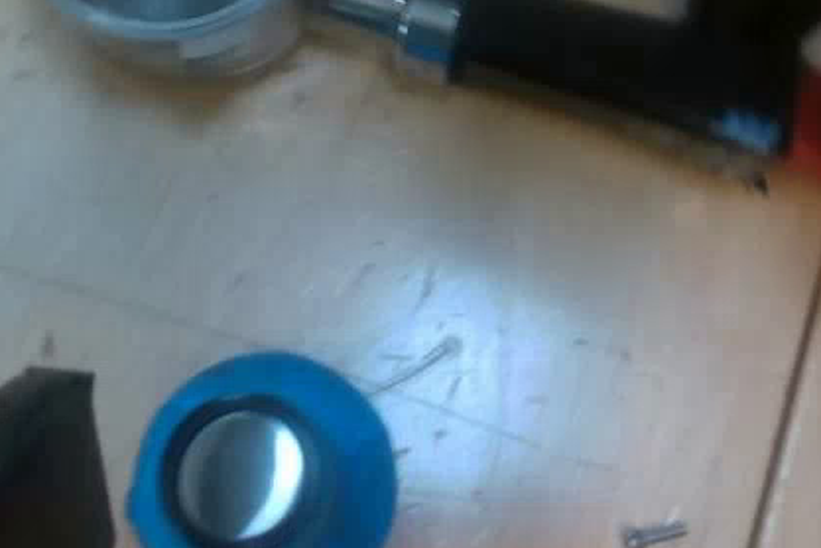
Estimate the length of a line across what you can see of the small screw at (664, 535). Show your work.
True size ≈ 1.3 cm
Edge pixels: (623, 542), (687, 532)
Apparent size = √((687 - 623)² + (542 - 532)²) = 65 px
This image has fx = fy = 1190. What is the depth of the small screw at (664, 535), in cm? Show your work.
Distance = focal length · true size / apparent size = 1190 · 1.3 / 65 = 23.8 cm
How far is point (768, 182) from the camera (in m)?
0.267
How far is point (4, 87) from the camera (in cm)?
25.5
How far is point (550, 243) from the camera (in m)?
0.259
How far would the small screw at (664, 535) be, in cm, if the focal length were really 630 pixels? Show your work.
Distance = focal length · true size / apparent size = 630 · 1.3 / 65 = 12.6 cm
